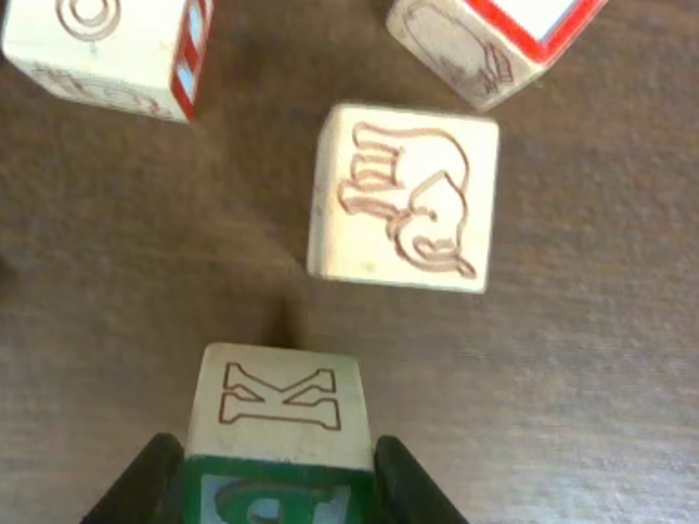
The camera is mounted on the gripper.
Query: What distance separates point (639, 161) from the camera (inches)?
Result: 5.7 inches.
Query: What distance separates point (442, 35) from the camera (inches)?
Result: 4.7 inches.
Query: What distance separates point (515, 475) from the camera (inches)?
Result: 5.6 inches.
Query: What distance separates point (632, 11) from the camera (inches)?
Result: 5.7 inches.
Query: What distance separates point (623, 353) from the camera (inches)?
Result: 5.7 inches.
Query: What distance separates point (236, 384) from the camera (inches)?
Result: 4.1 inches.
